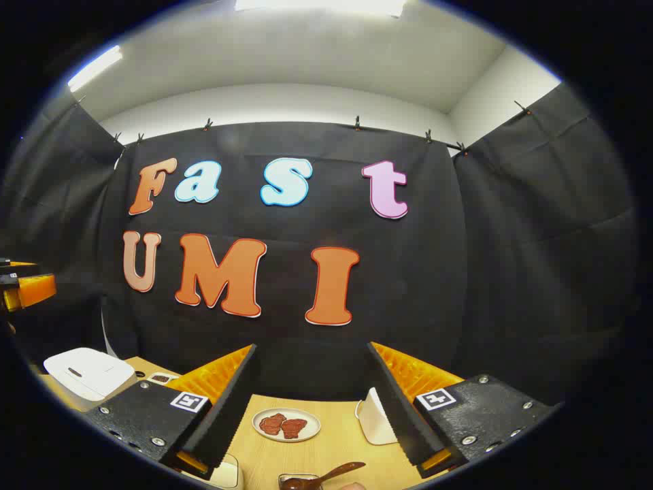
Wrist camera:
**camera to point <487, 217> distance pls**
72.0 centimetres

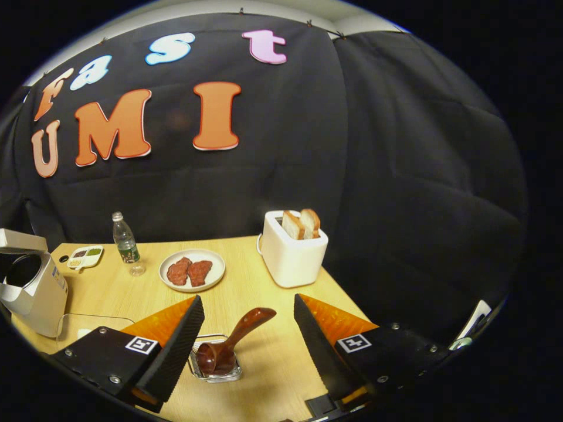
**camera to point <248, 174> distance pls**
66.1 centimetres

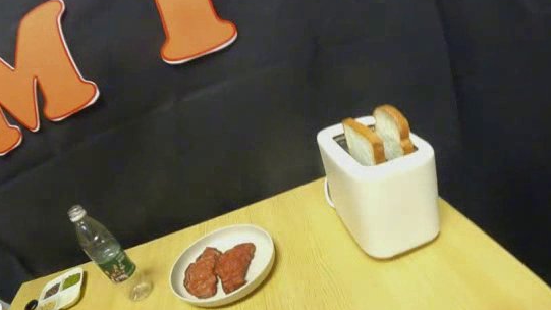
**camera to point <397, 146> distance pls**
38.7 centimetres

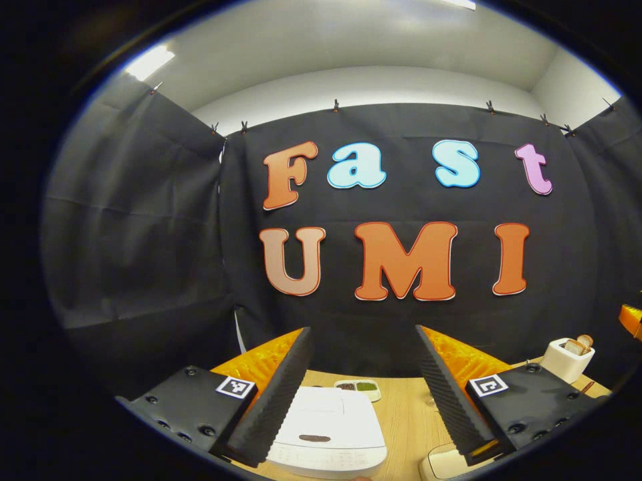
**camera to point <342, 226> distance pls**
76.9 centimetres

